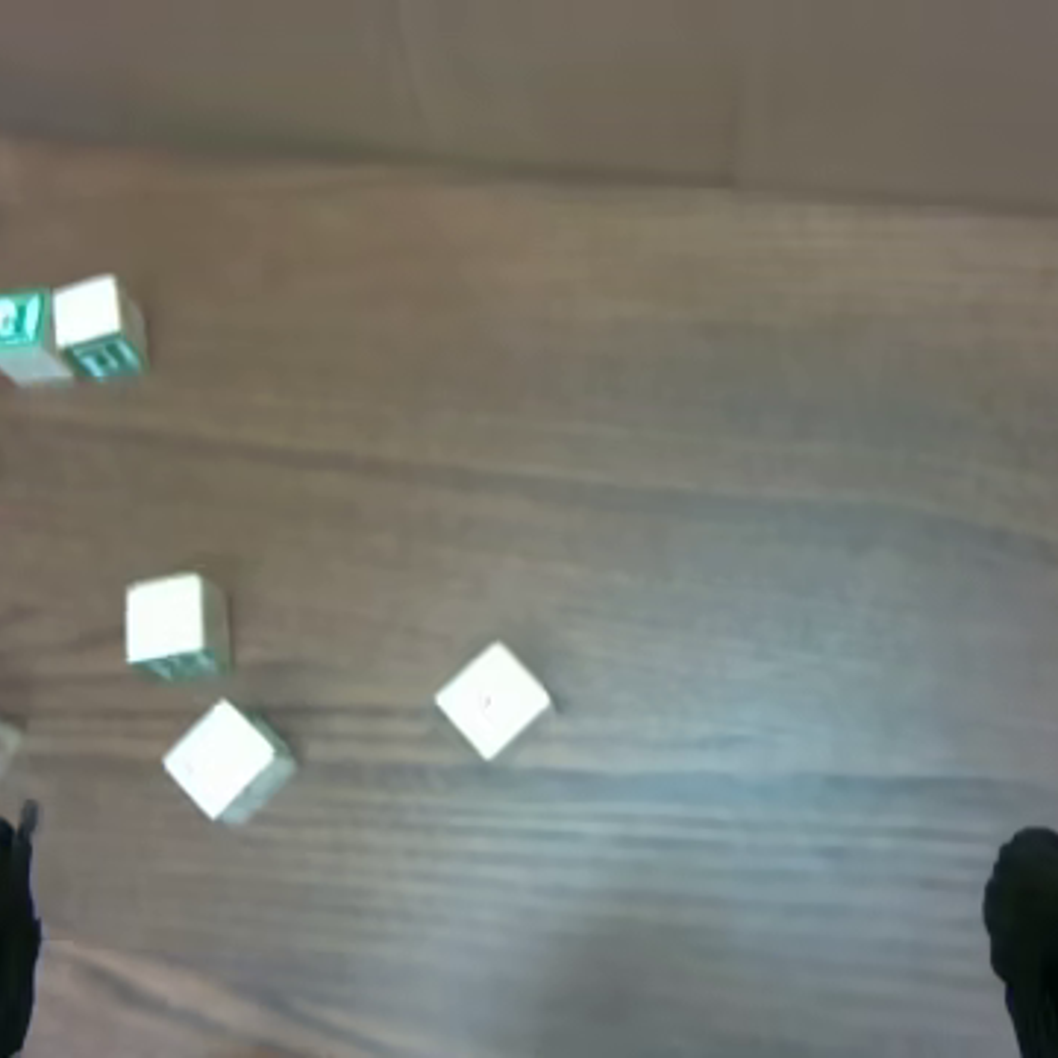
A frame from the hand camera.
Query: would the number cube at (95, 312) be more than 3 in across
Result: no
